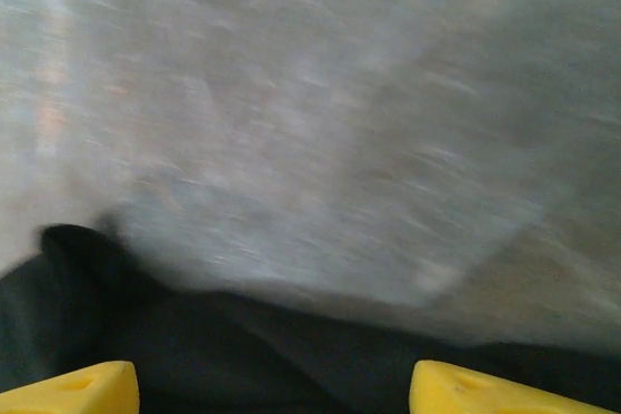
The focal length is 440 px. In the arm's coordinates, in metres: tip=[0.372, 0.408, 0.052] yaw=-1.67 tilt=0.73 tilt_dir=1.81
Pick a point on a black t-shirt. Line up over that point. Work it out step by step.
Black t-shirt: at (247, 376)
Spot straight below the gripper: (337, 310)
Gap right in the image: about -0.015 m
Gap up in the image: about -0.023 m
Image right, in the arm's axes = (cos(yaw), sin(yaw)) = (cos(-1.67), sin(-1.67)) = (-0.099, -0.995)
Image up, in the arm's axes = (-sin(yaw), cos(yaw)) = (0.995, -0.099)
Move = gap right * image right + gap up * image up = -0.015 * (-0.099, -0.995) + (-0.023) * (0.995, -0.099) = (-0.021, 0.017) m
Target = tip + move = (0.372, 0.408) + (-0.021, 0.017) = (0.351, 0.425) m
Length of the move = sqrt((-0.021)^2 + 0.017^2) = 0.027 m
Lined up already (within 0.02 m)? 0.027 >= 0.02, so no
